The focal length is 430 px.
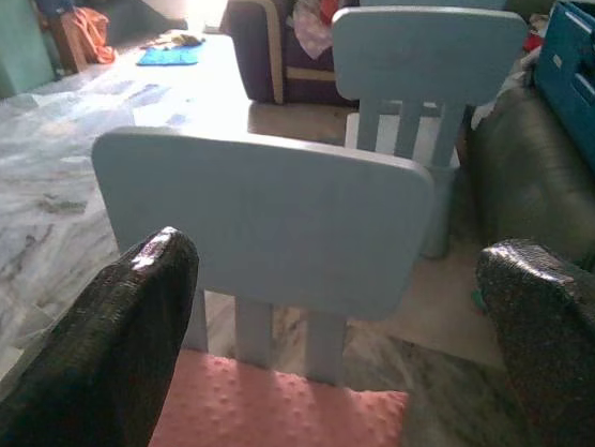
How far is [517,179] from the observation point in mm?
862

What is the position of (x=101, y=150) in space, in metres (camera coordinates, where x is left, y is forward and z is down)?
(0.215, 0.476, -0.080)

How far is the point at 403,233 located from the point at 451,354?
0.68m

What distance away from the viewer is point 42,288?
1.17 metres

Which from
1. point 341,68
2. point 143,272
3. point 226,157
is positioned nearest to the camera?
point 143,272

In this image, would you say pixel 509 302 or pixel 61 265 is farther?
pixel 61 265

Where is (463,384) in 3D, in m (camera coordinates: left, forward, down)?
(-0.364, 0.937, 0.350)

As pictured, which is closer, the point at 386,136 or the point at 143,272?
the point at 143,272

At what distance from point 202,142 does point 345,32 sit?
0.56m

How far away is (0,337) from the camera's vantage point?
3.445ft

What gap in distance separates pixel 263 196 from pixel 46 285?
3.246 feet

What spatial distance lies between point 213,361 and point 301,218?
0.24 m

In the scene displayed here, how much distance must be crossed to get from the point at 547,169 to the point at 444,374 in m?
0.48

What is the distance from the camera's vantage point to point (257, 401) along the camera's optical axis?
0.51 meters

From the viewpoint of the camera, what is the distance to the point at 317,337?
0.53 meters

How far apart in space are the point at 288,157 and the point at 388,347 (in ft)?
2.34

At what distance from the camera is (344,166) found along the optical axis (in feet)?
1.39

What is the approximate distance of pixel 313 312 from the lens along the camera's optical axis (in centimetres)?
51.9

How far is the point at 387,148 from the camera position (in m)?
1.08

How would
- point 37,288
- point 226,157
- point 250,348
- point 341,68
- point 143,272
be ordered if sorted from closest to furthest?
point 143,272
point 226,157
point 250,348
point 341,68
point 37,288

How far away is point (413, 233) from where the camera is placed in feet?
1.43

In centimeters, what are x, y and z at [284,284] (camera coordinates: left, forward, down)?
(1.5, 50.1, 7.0)
